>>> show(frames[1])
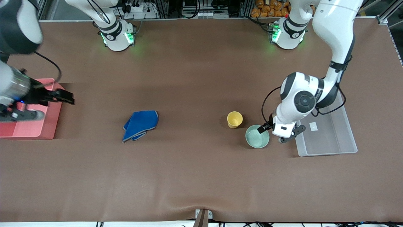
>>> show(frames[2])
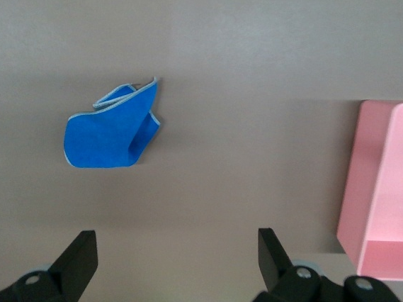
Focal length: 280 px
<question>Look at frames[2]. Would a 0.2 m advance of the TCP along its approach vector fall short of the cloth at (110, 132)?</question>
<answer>Yep</answer>
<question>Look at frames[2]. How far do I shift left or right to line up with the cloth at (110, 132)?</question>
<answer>0.142 m left</answer>
